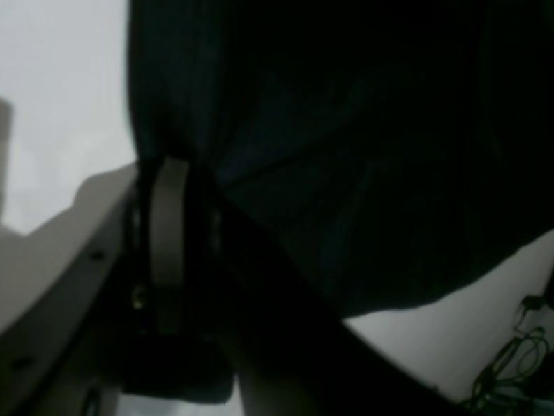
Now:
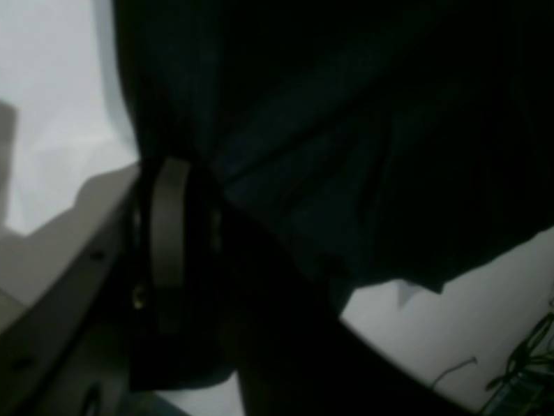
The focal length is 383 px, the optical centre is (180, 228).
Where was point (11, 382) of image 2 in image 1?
on the gripper
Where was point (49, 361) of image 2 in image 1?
on the gripper
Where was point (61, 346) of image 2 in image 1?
on the gripper
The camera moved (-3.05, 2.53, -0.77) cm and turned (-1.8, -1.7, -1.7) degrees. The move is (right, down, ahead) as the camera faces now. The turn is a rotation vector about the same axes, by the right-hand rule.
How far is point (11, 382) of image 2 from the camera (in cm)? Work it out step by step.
Same point in image 1: it moves with the camera, so can't triangulate
Estimated depth: about 5.2 cm
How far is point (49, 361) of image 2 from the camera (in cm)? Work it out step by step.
Same point in image 1: it moves with the camera, so can't triangulate
Estimated depth: about 5.6 cm
